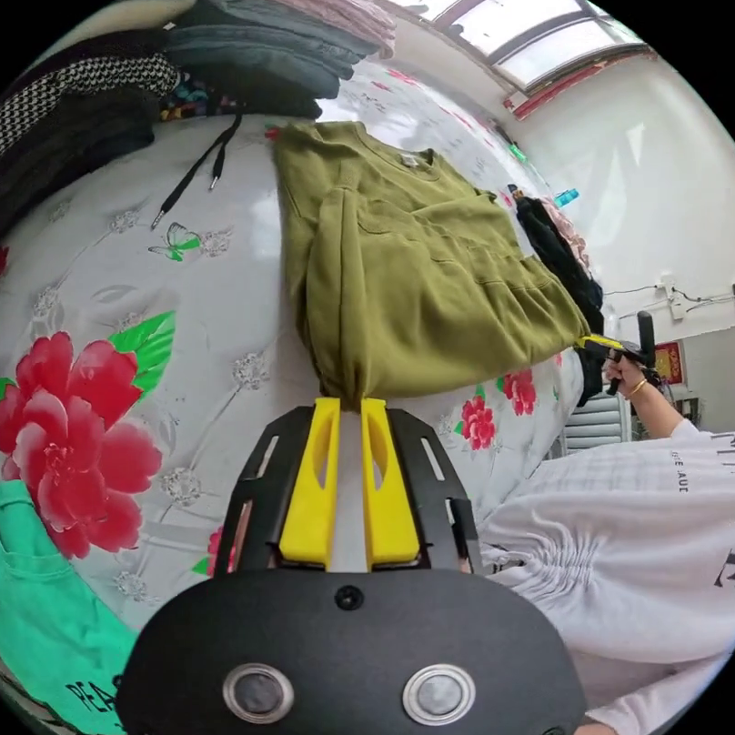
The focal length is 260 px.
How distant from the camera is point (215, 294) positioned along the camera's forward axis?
231 mm

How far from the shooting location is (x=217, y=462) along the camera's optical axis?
19.8 cm

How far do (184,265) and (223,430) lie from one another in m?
0.180

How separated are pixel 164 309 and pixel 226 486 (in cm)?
18.3

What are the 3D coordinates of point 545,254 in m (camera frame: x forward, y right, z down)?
(0.781, 0.660, -0.439)

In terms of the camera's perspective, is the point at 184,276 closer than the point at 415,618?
No

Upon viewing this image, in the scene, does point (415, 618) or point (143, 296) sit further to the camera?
point (143, 296)

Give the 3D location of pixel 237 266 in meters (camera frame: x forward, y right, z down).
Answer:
(0.250, -0.140, -0.114)

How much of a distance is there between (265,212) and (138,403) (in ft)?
0.873

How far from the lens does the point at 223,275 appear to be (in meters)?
0.240

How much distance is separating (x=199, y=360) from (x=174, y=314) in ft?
0.185

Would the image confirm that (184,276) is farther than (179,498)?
Yes

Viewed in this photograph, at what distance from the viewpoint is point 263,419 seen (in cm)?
22.9

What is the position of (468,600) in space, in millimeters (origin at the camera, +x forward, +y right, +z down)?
(39, 24, 52)

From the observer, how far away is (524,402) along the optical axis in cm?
47.6

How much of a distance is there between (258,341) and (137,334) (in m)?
0.124

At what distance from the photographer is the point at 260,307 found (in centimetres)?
25.4

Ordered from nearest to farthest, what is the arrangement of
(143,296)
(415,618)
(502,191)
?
(415,618) < (143,296) < (502,191)

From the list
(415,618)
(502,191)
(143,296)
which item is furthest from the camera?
(502,191)

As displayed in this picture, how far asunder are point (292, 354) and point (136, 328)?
0.163 meters

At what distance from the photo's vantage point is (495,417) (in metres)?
0.411

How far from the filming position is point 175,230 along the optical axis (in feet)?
0.720

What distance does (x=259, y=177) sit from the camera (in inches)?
11.46
